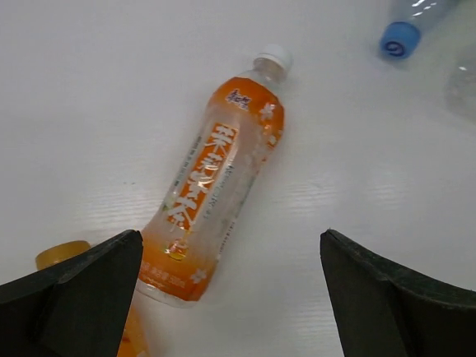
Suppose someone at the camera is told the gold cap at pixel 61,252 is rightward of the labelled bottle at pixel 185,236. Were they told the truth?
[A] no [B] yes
A
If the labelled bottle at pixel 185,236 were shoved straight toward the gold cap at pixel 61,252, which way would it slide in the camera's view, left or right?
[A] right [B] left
B
